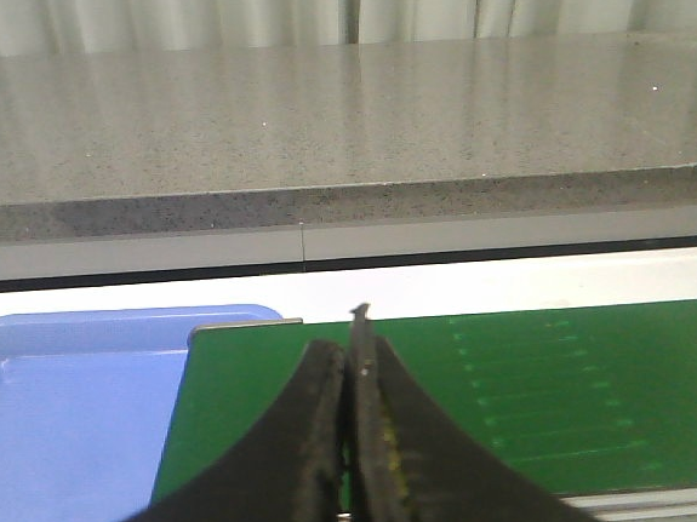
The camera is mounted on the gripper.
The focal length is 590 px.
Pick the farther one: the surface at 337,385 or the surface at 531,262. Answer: the surface at 531,262
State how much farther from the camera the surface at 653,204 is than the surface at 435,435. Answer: about 50.4 centimetres
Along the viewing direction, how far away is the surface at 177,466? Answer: about 32.2 centimetres
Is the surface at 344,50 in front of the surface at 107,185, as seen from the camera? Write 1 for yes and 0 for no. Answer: 0
